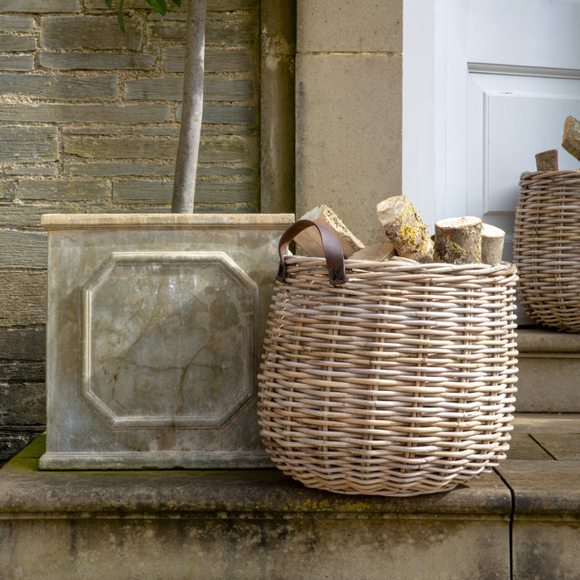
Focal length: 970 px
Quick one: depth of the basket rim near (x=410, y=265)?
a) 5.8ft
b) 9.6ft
a)
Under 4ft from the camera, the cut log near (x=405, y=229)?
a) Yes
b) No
b)
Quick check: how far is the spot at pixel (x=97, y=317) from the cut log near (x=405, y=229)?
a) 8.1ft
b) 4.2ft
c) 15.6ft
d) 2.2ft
d)
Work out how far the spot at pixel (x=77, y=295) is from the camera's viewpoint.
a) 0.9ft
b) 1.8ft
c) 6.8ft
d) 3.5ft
c)
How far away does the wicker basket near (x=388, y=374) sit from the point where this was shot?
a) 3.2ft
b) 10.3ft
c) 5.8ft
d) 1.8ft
c)
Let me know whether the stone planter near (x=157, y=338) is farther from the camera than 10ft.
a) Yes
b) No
b)
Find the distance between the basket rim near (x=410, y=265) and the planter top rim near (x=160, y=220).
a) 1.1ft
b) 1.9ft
b)
